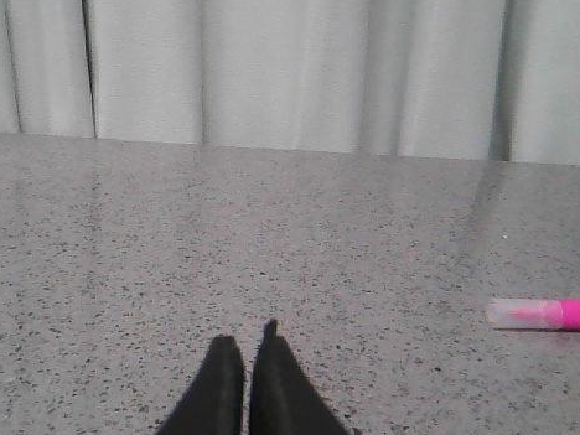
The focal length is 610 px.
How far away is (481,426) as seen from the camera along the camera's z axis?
10.01 inches

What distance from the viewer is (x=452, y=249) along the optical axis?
0.416m

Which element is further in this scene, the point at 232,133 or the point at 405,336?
the point at 232,133

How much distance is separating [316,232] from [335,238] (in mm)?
15

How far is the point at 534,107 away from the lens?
2.034 feet

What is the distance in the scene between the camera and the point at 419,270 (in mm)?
382

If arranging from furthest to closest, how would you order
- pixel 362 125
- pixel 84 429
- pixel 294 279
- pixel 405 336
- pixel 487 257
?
pixel 362 125 → pixel 487 257 → pixel 294 279 → pixel 405 336 → pixel 84 429

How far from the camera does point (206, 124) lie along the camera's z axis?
624 millimetres

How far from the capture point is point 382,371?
0.283 meters

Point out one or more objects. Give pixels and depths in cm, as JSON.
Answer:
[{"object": "pen", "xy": [573, 315], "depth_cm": 32.7}]

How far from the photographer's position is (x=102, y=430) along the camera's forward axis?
0.231m

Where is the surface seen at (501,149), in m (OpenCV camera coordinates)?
(0.218, -0.071, 0.649)

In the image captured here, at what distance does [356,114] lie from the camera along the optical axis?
603 millimetres

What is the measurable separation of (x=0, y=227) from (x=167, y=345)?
17.7cm

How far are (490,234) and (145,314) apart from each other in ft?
0.848

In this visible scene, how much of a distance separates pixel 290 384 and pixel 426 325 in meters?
0.243

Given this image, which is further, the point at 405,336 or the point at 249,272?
the point at 249,272

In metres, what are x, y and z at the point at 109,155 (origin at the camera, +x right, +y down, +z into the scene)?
(-0.164, -0.056, 0.547)
